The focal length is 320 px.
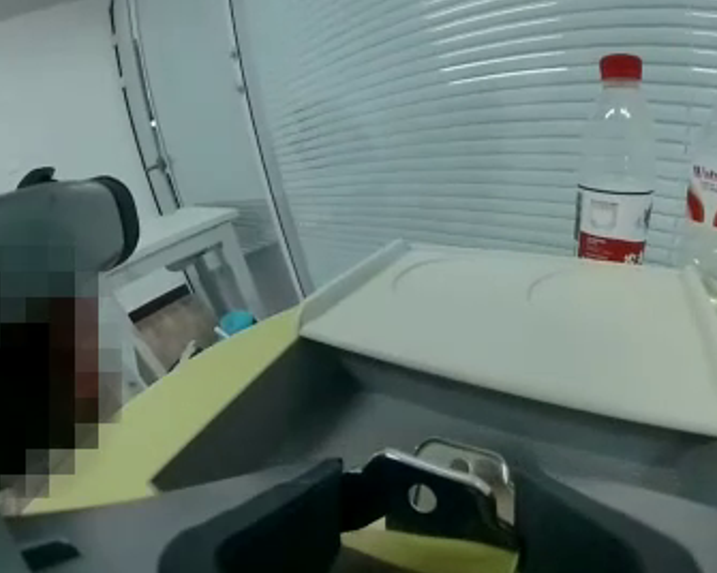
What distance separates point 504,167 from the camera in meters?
0.448

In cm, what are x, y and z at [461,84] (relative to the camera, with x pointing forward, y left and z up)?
(43.6, -14.5, 31.4)

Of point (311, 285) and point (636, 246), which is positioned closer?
point (636, 246)

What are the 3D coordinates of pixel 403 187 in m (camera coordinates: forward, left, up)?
(0.613, -0.083, 0.195)

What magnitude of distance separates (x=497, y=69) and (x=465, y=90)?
61mm

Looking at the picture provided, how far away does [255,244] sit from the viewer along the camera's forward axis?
121.3cm

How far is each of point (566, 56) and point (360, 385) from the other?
0.457 metres

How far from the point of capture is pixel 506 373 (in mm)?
142

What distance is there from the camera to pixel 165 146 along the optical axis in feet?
5.240

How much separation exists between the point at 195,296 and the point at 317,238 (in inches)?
82.00

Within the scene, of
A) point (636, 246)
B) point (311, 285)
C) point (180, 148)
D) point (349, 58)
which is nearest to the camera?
point (636, 246)

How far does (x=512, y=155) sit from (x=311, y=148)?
1.628ft

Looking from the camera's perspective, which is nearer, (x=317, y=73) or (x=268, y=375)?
(x=268, y=375)

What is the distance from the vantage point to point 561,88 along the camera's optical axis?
1.094 feet

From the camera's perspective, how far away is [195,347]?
810 mm

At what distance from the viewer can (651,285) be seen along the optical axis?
15.7cm

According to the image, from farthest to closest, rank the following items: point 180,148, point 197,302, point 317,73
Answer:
1. point 197,302
2. point 180,148
3. point 317,73

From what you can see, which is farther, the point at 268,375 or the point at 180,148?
the point at 180,148

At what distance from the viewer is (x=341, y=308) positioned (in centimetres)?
22.9

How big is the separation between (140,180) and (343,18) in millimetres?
2454

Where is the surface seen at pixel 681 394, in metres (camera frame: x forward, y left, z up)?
(0.093, -0.140, -0.047)

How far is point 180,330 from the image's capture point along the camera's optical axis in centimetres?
214.1

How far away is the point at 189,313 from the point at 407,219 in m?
2.208
